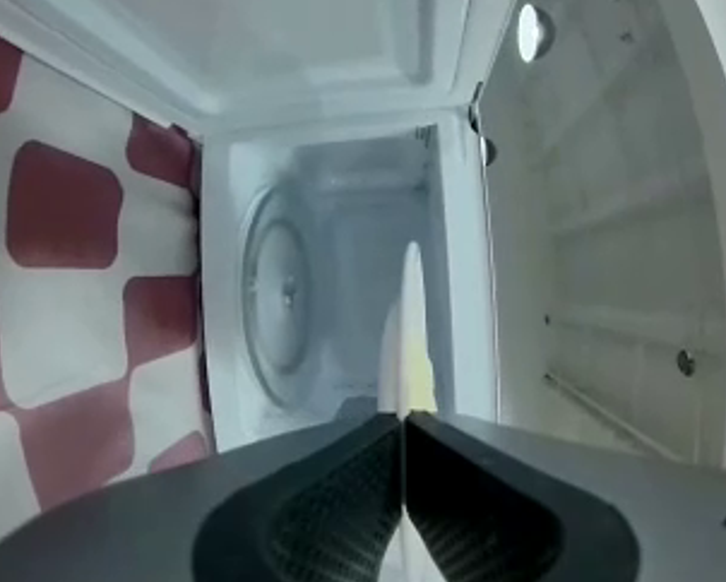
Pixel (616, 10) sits 2413 mm from the camera.
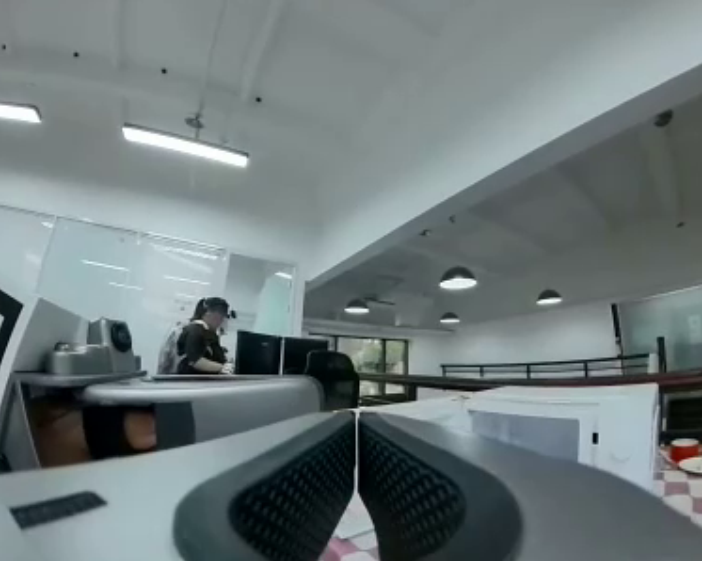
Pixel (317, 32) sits 2065 mm from the camera.
